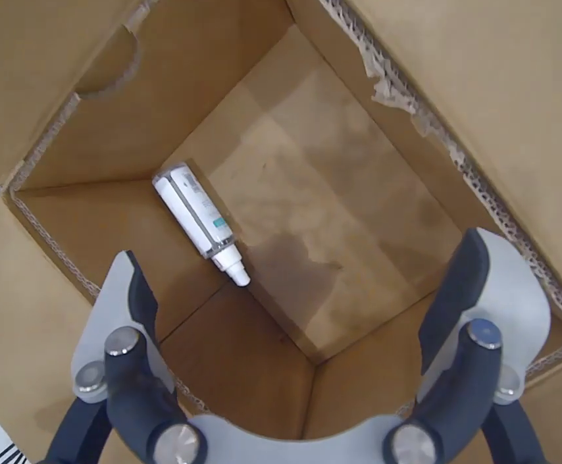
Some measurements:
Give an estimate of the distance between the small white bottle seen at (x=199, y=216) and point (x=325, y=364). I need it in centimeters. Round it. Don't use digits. twenty-one centimetres
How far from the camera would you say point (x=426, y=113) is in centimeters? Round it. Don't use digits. fourteen centimetres
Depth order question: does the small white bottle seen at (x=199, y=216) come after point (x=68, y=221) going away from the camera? yes
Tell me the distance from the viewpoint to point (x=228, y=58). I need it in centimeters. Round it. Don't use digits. twenty-six centimetres
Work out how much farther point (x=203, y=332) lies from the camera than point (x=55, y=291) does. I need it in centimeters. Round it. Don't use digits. six centimetres
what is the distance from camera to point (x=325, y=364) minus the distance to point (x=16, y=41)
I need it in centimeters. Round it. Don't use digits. twenty centimetres
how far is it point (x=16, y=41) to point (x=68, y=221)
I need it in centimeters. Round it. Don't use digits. thirteen centimetres
